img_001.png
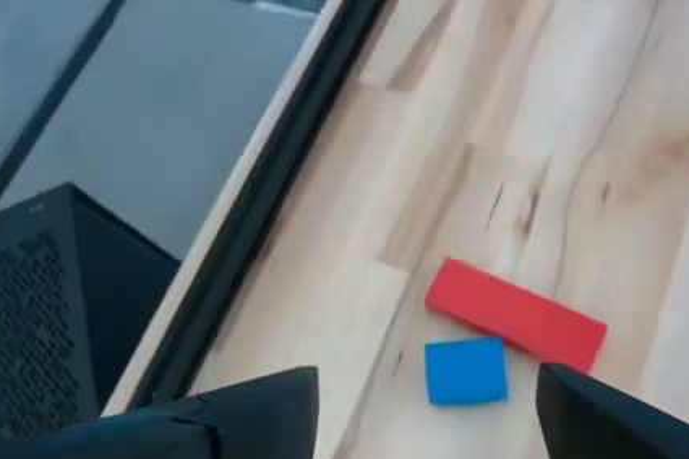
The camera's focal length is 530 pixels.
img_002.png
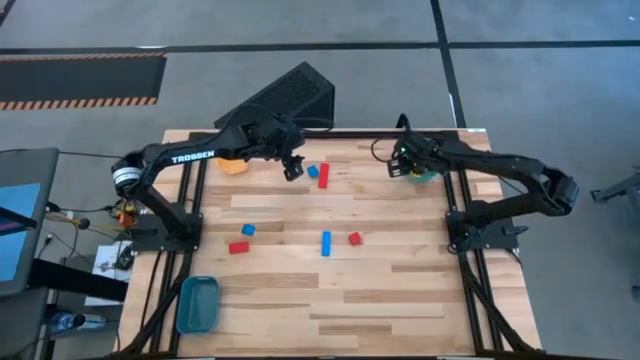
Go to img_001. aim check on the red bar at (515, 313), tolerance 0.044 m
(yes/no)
no

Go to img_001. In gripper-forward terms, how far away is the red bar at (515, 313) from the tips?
0.156 m

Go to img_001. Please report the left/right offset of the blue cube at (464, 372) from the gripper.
0.032 m to the right

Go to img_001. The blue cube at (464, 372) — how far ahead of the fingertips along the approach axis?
0.136 m

